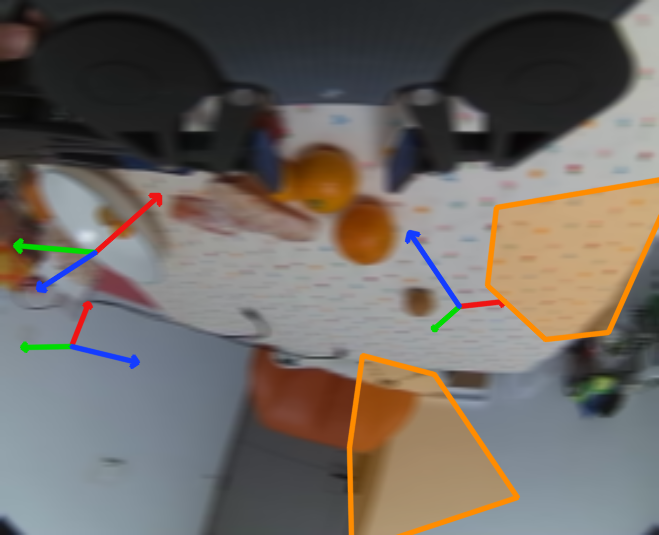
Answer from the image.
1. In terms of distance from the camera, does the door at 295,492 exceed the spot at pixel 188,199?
Yes
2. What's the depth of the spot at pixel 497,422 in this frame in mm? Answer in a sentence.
The camera is separated from the spot at pixel 497,422 by 1289mm.
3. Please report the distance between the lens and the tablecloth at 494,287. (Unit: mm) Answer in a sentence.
From the look of it, the tablecloth at 494,287 is 245mm from the camera.
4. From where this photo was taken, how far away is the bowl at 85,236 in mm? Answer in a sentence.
The distance between the lens and the bowl at 85,236 is 334mm.
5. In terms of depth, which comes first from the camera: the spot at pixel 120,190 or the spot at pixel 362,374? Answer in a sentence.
Between the spot at pixel 120,190 and the spot at pixel 362,374, the one more in the foreground is the spot at pixel 120,190.
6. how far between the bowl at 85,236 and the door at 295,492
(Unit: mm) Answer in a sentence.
The distance separating the bowl at 85,236 and the door at 295,492 is roughly 1622mm.
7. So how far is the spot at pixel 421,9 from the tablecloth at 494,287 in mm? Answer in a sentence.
Measured point to point, the spot at pixel 421,9 and the tablecloth at 494,287 are 256mm apart.
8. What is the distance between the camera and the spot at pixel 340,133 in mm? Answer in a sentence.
Along the camera's viewing axis, the spot at pixel 340,133 is 168mm out.
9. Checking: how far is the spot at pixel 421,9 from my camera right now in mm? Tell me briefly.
The depth at the spot at pixel 421,9 is 35mm.
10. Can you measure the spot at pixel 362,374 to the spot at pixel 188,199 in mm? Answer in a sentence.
The Euclidean distance from the spot at pixel 362,374 to the spot at pixel 188,199 measures 665mm.
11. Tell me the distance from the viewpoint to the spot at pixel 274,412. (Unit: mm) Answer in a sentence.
The camera sees the spot at pixel 274,412 at a depth of 805mm.
